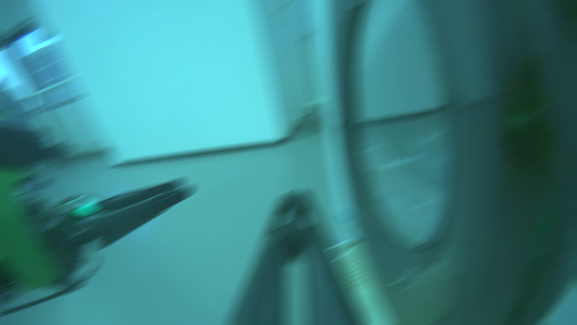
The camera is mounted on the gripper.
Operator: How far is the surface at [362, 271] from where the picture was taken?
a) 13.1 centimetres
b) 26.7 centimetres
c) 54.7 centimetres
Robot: c
